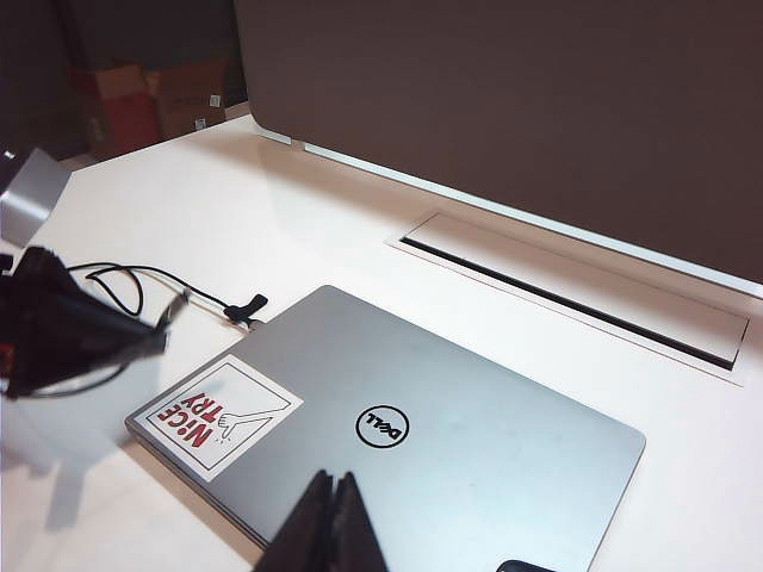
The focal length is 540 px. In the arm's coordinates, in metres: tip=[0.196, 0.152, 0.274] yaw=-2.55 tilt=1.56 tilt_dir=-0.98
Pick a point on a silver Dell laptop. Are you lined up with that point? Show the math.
Silver Dell laptop: at (483, 470)
Spot straight below the gripper: below the picture
Error right in the picture ≈ 0.081 m
Error up in the picture ≈ 0.192 m
Picture right, in the arm's axes = (cos(yaw), sin(yaw)) = (cos(-2.55), sin(-2.55)) = (-0.830, -0.558)
Picture up, in the arm's axes = (-sin(yaw), cos(yaw)) = (0.558, -0.830)
Move = error right * picture right + error up * picture up = 0.081 * (-0.830, -0.558) + 0.192 * (0.558, -0.830) = (0.040, -0.205) m
New position = tip + move = (0.196, 0.152) + (0.040, -0.205) = (0.236, -0.053) m
Length of the move = sqrt(0.040^2 + (-0.205)^2) = 0.209 m
Lined up (within 0.02 m)? 0.209 >= 0.02, so no
